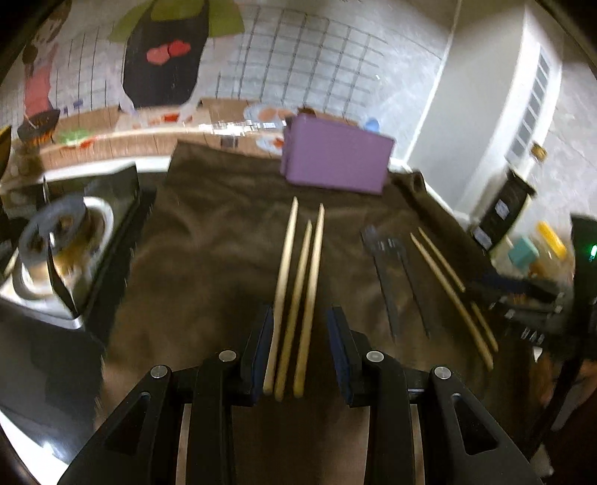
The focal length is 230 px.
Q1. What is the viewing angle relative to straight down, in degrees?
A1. 48°.

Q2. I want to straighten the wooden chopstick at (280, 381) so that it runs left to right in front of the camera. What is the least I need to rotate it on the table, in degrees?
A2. 83°.

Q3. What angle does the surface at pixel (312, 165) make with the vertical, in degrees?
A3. 11°.

